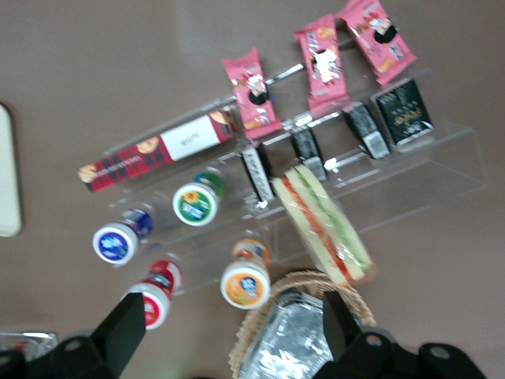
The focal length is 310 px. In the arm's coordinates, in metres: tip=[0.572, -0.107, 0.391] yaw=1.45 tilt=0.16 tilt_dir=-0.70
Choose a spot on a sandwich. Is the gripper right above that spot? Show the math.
Sandwich: pixel (324, 224)
Spot straight below the gripper: (266, 180)
Offset right in the image ≈ 0.069 m
Offset up in the image ≈ -0.035 m
Image right, in the arm's axes = (cos(yaw), sin(yaw)) = (cos(1.45), sin(1.45)) = (0.121, 0.993)
Image up, in the arm's axes = (-sin(yaw), cos(yaw)) = (-0.993, 0.121)
Move = offset right × image right + offset up × image up = 0.069 × (0.121, 0.993) + (-0.035) × (-0.993, 0.121) = (0.043, 0.064) m
Goal = tip + move = (0.572, -0.107) + (0.043, 0.064) = (0.615, -0.043) m
Length of the move = √(0.043² + 0.064²) = 0.077 m
Lined up (within 0.02 m)? 0.077 ≥ 0.02, so no
